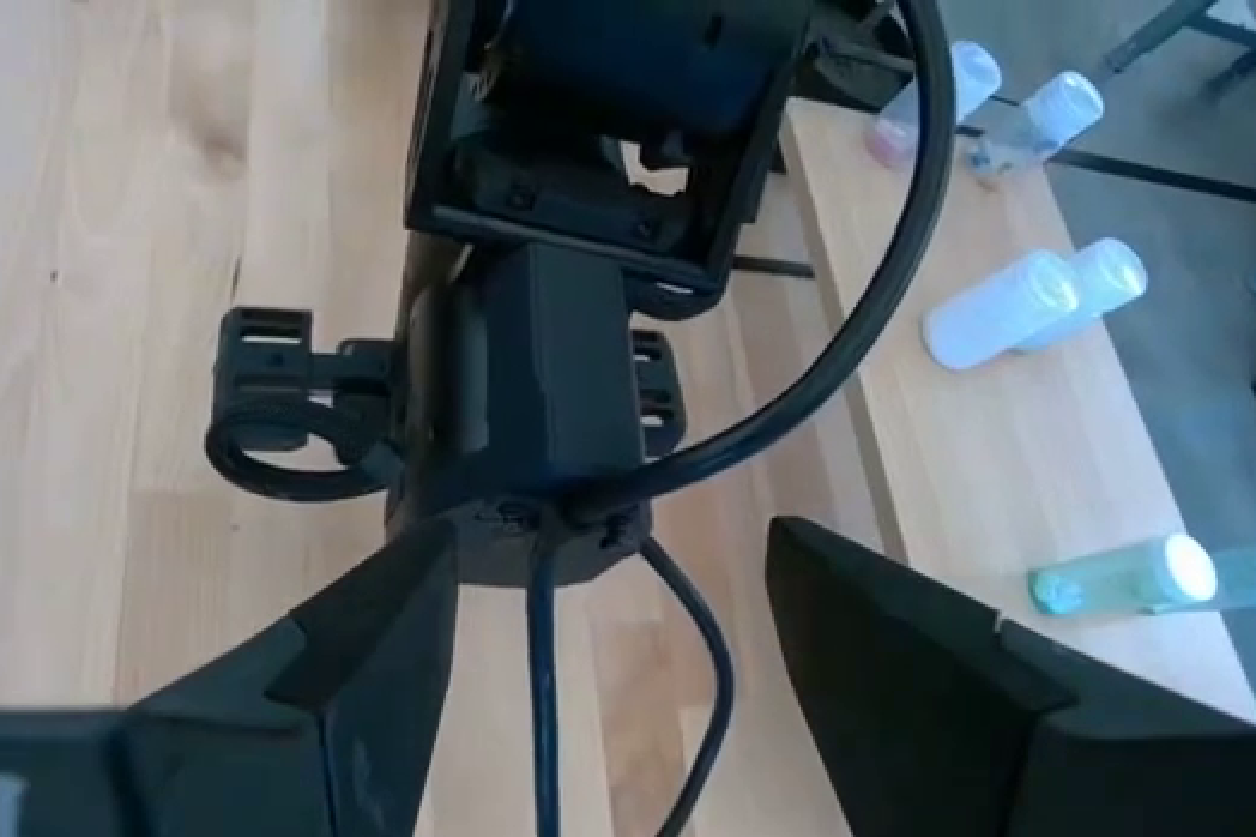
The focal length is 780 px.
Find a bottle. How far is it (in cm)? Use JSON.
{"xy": [1022, 298], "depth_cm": 34.7}
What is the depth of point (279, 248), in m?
0.45
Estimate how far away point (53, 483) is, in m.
0.36
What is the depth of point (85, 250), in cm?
41.0
